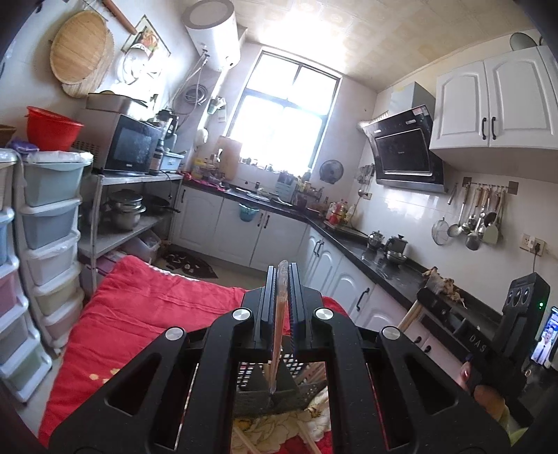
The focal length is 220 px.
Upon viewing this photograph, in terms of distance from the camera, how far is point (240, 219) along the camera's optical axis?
1946 mm

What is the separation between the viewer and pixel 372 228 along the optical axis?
191.8cm

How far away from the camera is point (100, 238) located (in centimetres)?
84.8

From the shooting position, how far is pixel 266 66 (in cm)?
228.3

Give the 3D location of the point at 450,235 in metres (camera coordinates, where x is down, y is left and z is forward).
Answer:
(0.076, -1.029, 0.984)

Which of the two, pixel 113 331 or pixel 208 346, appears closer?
pixel 208 346

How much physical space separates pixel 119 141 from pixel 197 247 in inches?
54.94

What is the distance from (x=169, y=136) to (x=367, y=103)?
2.486 m

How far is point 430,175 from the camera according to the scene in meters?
1.176

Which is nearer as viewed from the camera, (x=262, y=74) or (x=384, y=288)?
(x=384, y=288)

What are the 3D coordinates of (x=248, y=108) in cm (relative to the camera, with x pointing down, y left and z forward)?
(-140.4, 37.1, 235.7)

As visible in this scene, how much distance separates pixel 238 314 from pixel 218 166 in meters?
2.328

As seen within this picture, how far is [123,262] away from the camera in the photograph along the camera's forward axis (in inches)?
20.84

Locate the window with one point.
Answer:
(282,115)

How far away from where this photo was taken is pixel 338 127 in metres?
2.445

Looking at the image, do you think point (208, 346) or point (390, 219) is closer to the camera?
point (208, 346)

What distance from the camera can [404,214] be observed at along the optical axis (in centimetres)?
151.6

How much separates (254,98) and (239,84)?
10.77 inches
